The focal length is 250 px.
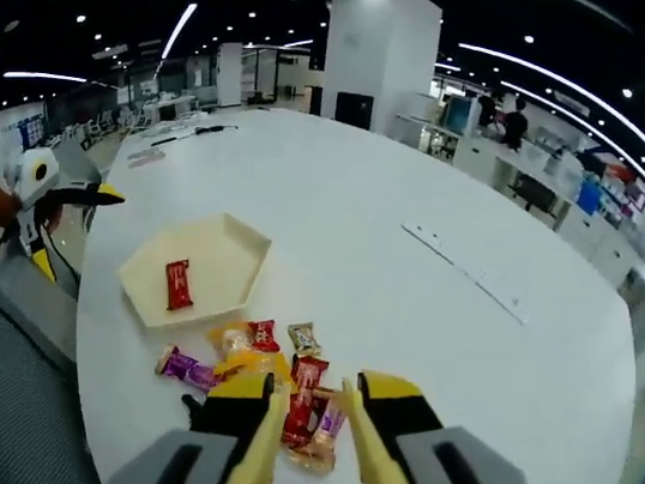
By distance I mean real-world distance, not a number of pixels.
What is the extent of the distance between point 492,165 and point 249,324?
7.579 feet

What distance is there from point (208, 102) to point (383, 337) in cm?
632.6

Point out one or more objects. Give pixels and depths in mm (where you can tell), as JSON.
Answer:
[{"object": "grey mesh chair", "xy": [11, 354]}, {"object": "thin flat strip", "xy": [466, 270], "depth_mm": 389}, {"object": "red snack bar", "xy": [179, 284], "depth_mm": 280}, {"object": "cream hexagonal tray", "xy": [227, 248], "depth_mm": 364}]

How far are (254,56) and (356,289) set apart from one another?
6.842 metres

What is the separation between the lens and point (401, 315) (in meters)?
0.301

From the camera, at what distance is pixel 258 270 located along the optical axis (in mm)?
310

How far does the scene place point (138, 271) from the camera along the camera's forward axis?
292mm

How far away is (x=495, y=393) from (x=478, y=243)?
1.095 feet

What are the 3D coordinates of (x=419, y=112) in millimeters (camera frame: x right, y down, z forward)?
(1021, -1404, 2298)

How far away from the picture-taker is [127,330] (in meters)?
0.231

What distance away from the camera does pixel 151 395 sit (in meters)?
0.177

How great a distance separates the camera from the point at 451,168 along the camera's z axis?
35.09 inches

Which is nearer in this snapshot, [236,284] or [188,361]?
[188,361]

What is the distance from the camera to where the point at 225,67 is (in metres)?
4.623

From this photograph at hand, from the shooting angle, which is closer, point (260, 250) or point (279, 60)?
point (260, 250)

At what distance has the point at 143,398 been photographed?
0.172 m

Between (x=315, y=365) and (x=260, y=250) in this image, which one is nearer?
(x=315, y=365)

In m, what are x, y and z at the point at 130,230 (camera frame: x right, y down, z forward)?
(-0.375, -0.032, 0.391)
